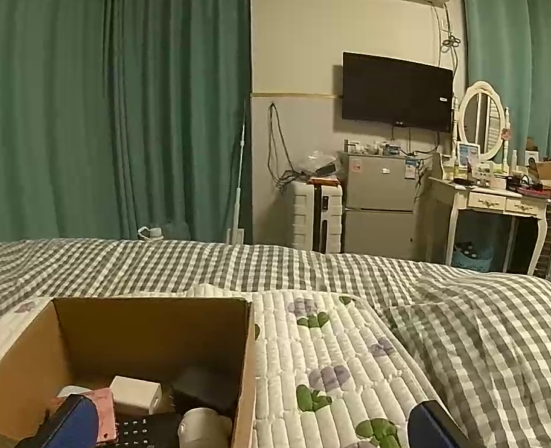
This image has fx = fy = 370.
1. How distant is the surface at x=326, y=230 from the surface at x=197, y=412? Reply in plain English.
~5.8 ft
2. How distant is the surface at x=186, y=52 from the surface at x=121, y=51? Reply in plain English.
~1.5 ft
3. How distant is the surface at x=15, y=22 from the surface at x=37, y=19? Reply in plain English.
~0.6 ft
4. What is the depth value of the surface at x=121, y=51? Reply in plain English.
It's about 7.2 ft away.
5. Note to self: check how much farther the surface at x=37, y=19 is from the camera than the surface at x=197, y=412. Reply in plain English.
By about 3.4 ft.
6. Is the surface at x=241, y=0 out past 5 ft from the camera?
Yes
